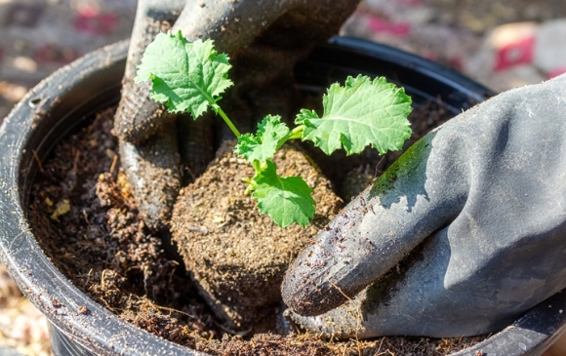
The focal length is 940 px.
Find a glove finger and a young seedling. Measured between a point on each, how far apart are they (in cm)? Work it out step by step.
Glove finger: at (382, 224), depth ≈ 38.2 cm
Young seedling: at (329, 131), depth ≈ 38.3 cm
Offset in the image plane ≈ 4.4 cm
Depth offset = 38.3 − 38.2 = 0.1 cm
Distance = √(offset in the image plane² + depth offset²) = √(4.4² + 0.1²) = 4.4 cm
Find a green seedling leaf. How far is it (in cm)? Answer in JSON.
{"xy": [359, 117], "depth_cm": 38.5}
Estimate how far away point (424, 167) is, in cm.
37.8
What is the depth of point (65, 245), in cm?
45.2
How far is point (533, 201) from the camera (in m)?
0.361
